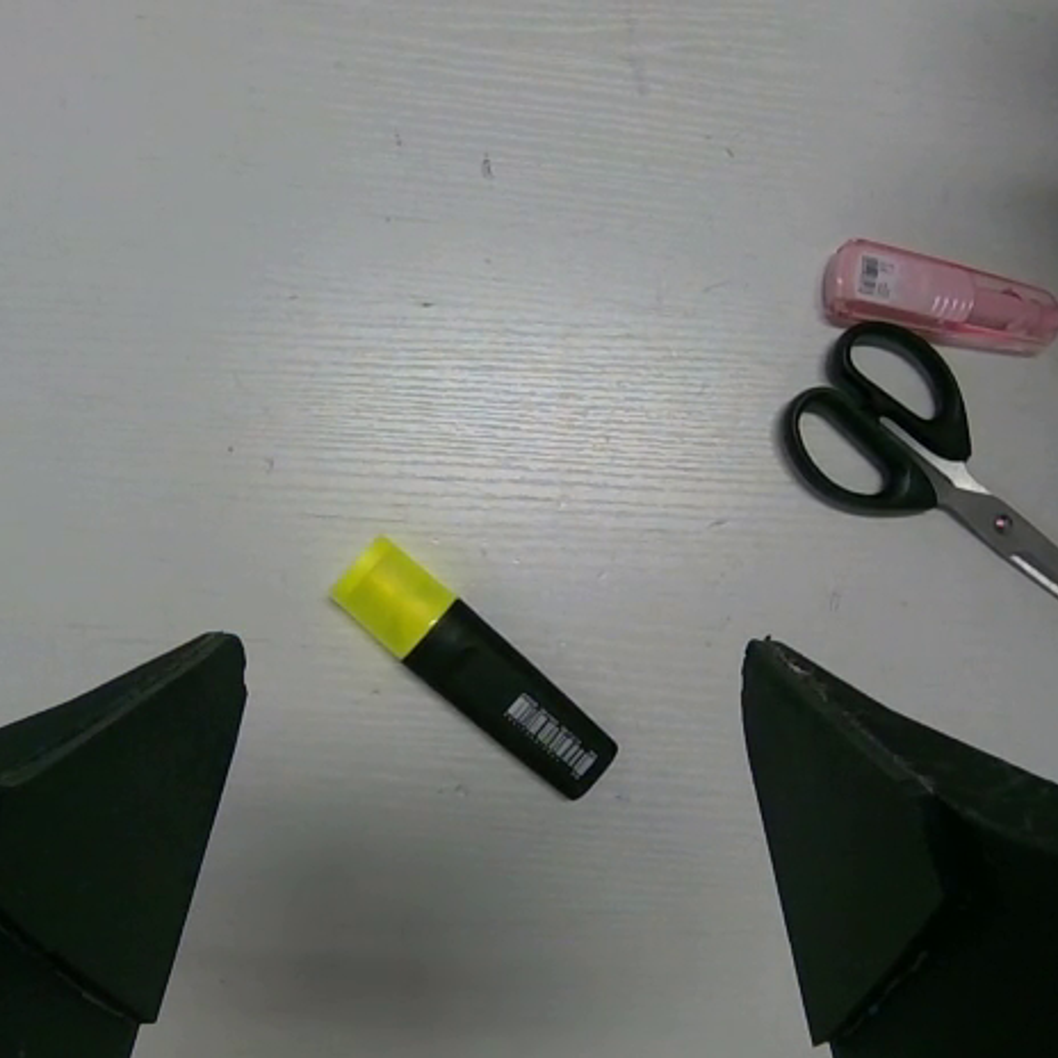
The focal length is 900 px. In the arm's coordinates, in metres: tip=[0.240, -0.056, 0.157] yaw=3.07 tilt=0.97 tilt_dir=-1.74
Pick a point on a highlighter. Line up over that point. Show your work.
Highlighter: at (429, 628)
Spot straight below the gripper: (452, 644)
Gap right in the image ≈ -0.007 m
Gap up in the image ≈ 0.005 m
Image right, in the arm's axes = (cos(yaw), sin(yaw)) = (cos(3.07), sin(3.07)) = (-0.997, 0.072)
Image up, in the arm's axes = (-sin(yaw), cos(yaw)) = (-0.072, -0.997)
Move = gap right * image right + gap up * image up = -0.007 * (-0.997, 0.072) + 0.005 * (-0.072, -0.997) = (0.007, -0.005) m
Goal = tip + move = (0.240, -0.056) + (0.007, -0.005) = (0.247, -0.061) m
Length of the move = sqrt(0.007^2 + (-0.005)^2) = 0.009 m
Lined up to begin with (within 0.02 m)? 0.009 < 0.02, so yes
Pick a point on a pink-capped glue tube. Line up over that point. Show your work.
Pink-capped glue tube: at (956, 306)
Spot straight below the gripper: (452, 644)
Gap right in the image ≈ 0.172 m
Gap up in the image ≈ 0.115 m
Image right, in the arm's axes = (cos(yaw), sin(yaw)) = (cos(3.07), sin(3.07)) = (-0.997, 0.072)
Image up, in the arm's axes = (-sin(yaw), cos(yaw)) = (-0.072, -0.997)
Move = gap right * image right + gap up * image up = 0.172 * (-0.997, 0.072) + 0.115 * (-0.072, -0.997) = (-0.180, -0.102) m
Goal = tip + move = (0.240, -0.056) + (-0.180, -0.102) = (0.060, -0.158) m
Length of the move = sqrt((-0.180)^2 + (-0.102)^2) = 0.207 m
Lined up to begin with (within 0.02 m)? 0.207 >= 0.02, so no
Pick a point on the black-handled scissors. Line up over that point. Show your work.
Black-handled scissors: at (920, 454)
Spot straight below the gripper: (452, 644)
Gap right in the image ≈ 0.162 m
Gap up in the image ≈ 0.065 m
Image right, in the arm's axes = (cos(yaw), sin(yaw)) = (cos(3.07), sin(3.07)) = (-0.997, 0.072)
Image up, in the arm's axes = (-sin(yaw), cos(yaw)) = (-0.072, -0.997)
Move = gap right * image right + gap up * image up = 0.162 * (-0.997, 0.072) + 0.065 * (-0.072, -0.997) = (-0.166, -0.053) m
Goal = tip + move = (0.240, -0.056) + (-0.166, -0.053) = (0.074, -0.109) m
Length of the move = sqrt((-0.166)^2 + (-0.053)^2) = 0.174 m
Lined up to begin with (within 0.02 m)? 0.174 >= 0.02, so no
